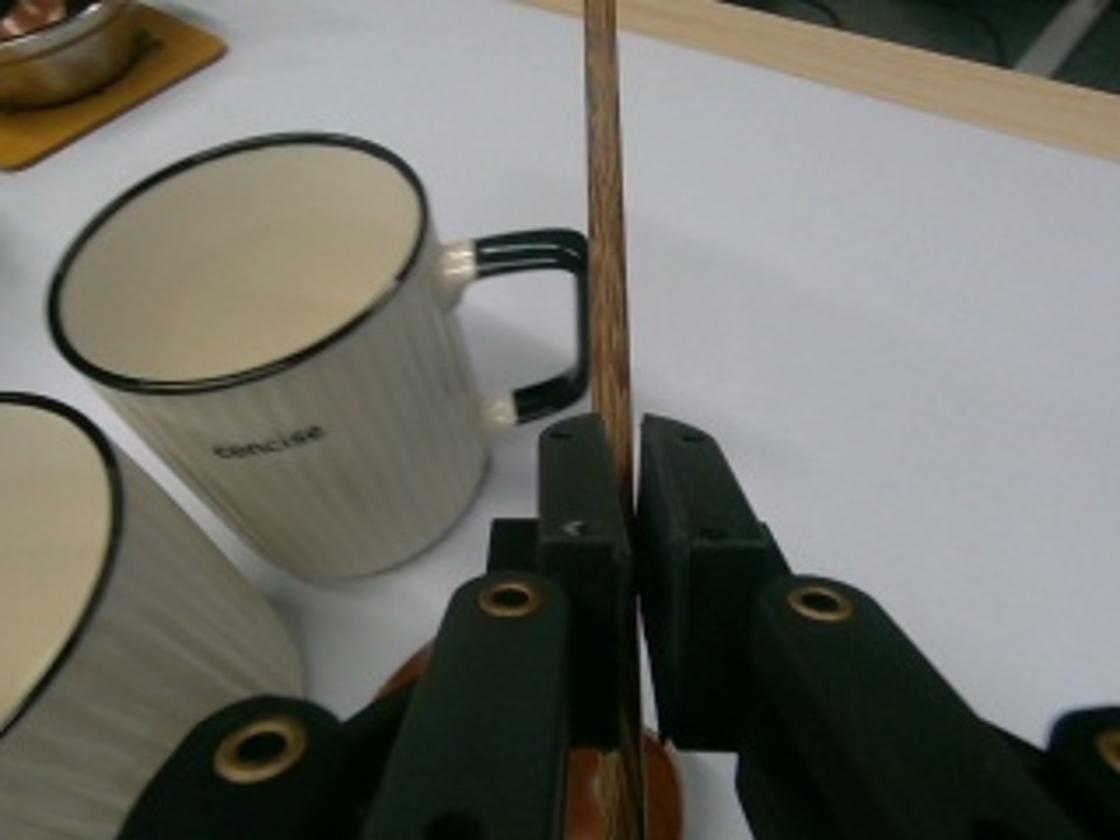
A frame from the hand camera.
**Question:** Would you need to add to the striped cream mug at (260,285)'s x-coordinate to reach the centre's x?
**Answer:** yes

**Question:** If the goal is to get the striped cream mug farther from the photo's vertical midline, should I tap its left or right side?
**Answer:** right

**Question:** If this image were projected onto a see-through screen, is the coaster at (12,134) on the right or left for viewers on the projector's side?
**Answer:** left

